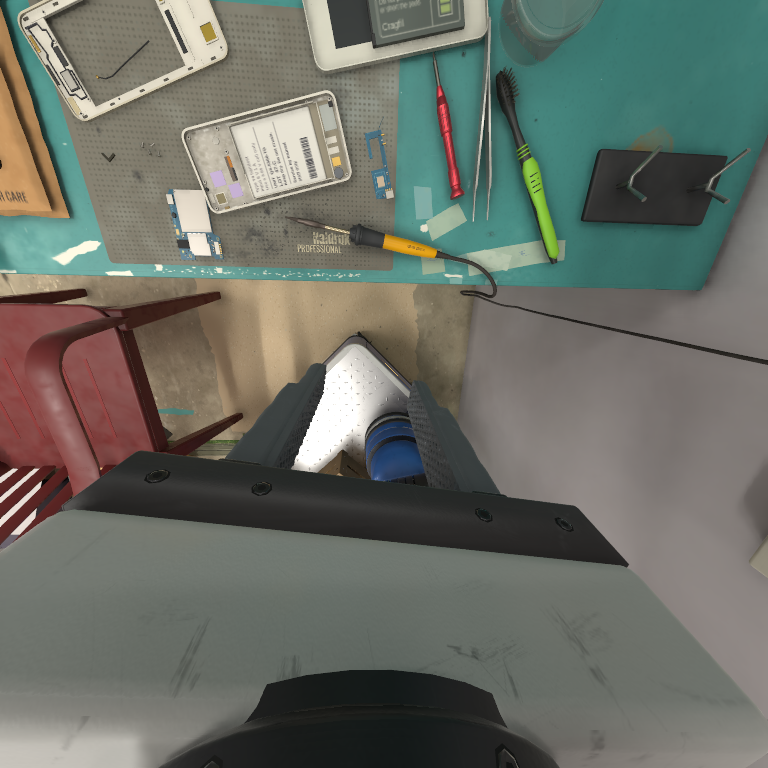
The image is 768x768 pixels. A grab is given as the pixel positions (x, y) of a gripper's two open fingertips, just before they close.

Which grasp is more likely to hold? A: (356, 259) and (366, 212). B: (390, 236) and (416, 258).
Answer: A

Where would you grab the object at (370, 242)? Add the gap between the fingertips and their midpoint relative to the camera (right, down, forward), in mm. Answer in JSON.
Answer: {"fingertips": [[399, 264], [408, 229]], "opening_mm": 36, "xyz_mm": [22, -149, 294]}

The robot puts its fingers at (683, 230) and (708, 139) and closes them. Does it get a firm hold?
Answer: Yes

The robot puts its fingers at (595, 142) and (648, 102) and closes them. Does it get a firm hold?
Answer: No

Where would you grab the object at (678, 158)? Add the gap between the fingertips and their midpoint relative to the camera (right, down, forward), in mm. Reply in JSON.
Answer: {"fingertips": [[635, 235], [665, 138]], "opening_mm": 87, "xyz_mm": [285, -209, 289]}

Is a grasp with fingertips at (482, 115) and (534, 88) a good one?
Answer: No

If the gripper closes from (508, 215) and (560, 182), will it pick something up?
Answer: Yes

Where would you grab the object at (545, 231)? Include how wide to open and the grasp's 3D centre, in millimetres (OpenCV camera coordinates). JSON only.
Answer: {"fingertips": [[511, 189], [544, 169]], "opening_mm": 36, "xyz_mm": [149, -211, 278]}

